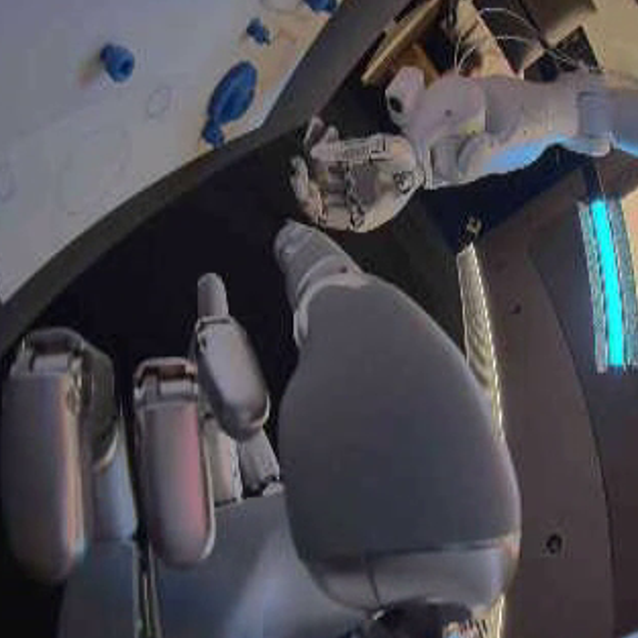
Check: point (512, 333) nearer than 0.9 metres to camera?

no

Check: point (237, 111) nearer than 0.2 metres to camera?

no

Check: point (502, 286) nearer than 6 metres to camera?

yes

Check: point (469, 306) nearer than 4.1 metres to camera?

yes

